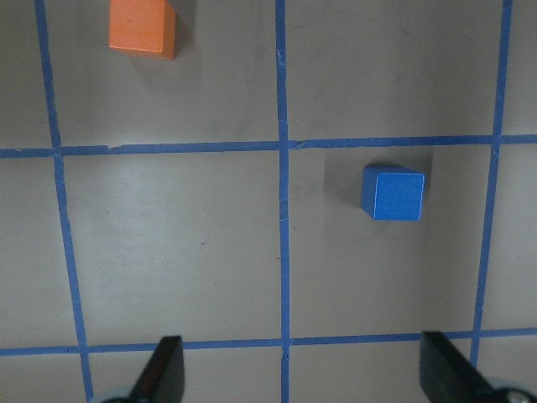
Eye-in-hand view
the blue block from gripper fingertips: 26.4 centimetres
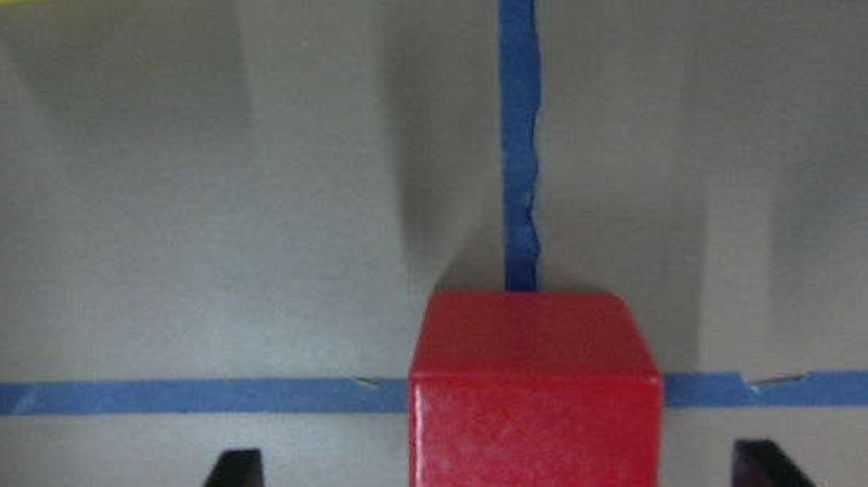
the red block from gripper fingertips: 2.1 centimetres
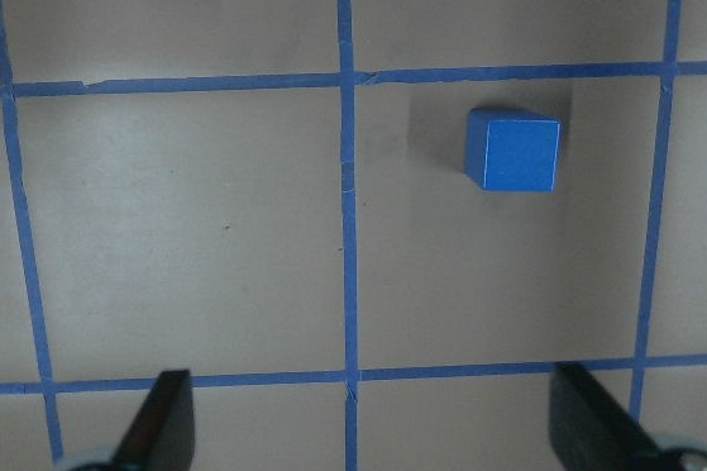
the blue block from gripper fingertips: 26.5 centimetres
